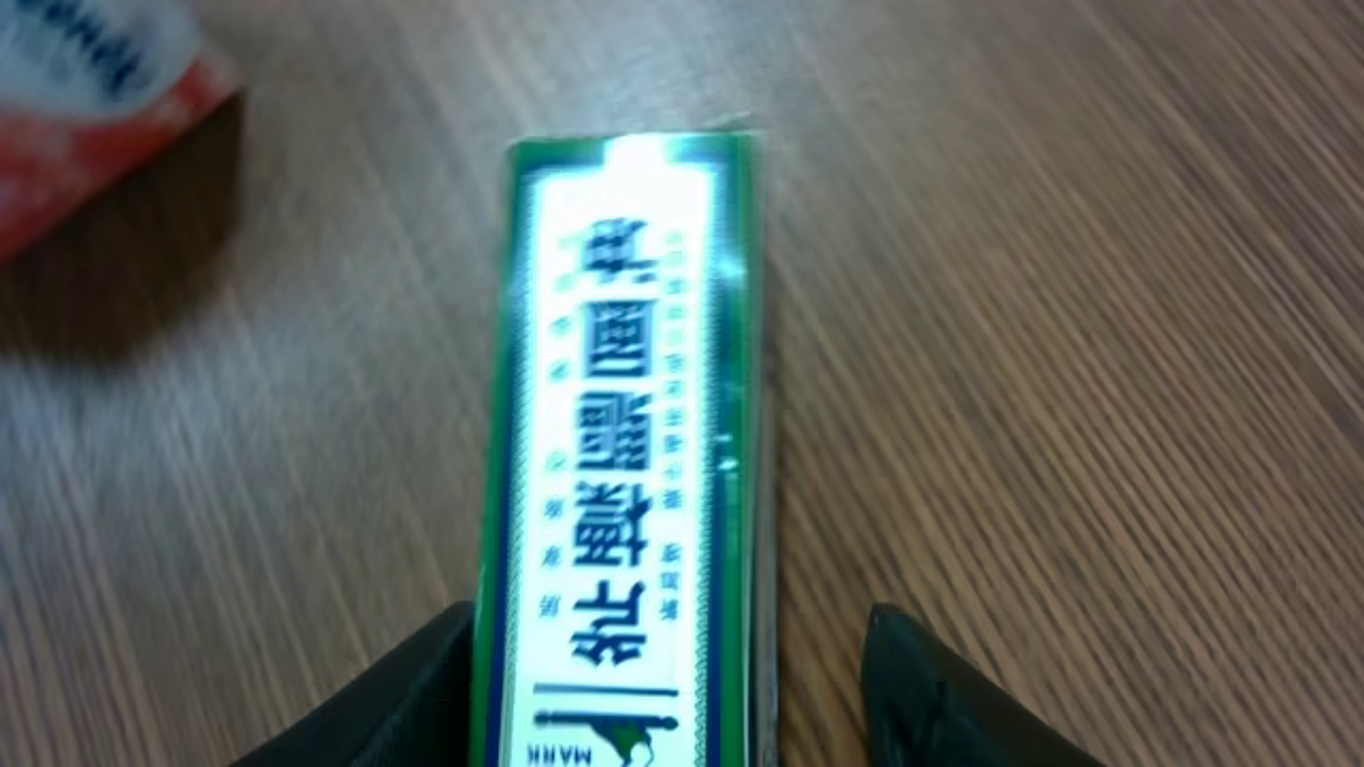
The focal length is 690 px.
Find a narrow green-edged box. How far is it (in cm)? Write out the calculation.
Pixel: (612, 627)
Opposite edges: (493, 449), (757, 449)
Size in pixels = 757 - 493 = 264 px
True size ≈ 3.1 cm
Distance = focal length * true size / size in pixels = 690 * 3.1 / 264 = 8.1 cm
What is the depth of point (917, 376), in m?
0.11
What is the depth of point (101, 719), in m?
0.10
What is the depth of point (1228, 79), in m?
0.11
